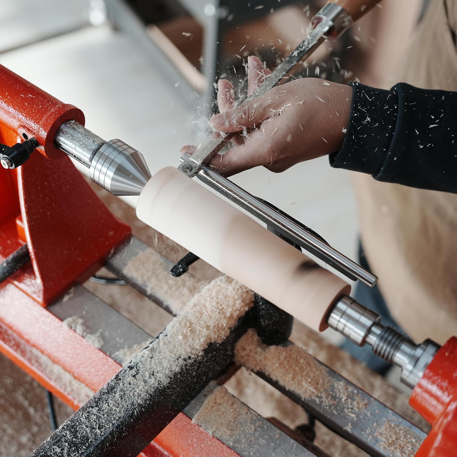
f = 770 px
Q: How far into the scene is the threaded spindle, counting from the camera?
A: 0.689 m
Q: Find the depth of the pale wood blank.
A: 0.664 m
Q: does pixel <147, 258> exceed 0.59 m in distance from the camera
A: yes
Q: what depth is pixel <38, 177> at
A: 0.876 m
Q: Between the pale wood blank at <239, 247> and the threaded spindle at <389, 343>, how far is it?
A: 0.163 m
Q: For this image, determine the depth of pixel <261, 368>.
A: 0.846 m
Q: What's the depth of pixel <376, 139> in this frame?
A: 0.828 m
